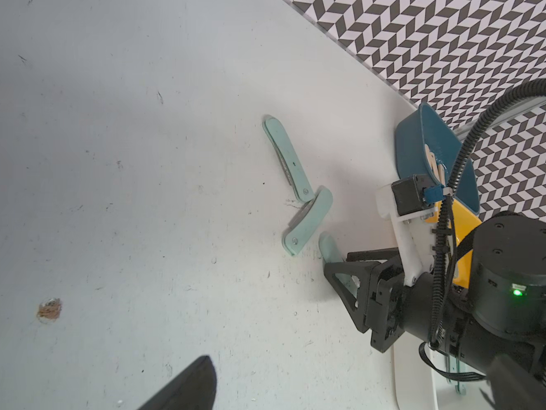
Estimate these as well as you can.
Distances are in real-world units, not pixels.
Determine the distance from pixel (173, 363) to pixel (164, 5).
about 30.1 centimeters
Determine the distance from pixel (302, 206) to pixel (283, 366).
about 15.8 centimeters
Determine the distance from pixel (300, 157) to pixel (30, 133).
about 23.0 centimeters
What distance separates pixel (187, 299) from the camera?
about 24.0 centimeters
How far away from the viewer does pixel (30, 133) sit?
about 22.1 centimeters
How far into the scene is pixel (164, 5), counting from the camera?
about 30.4 centimeters
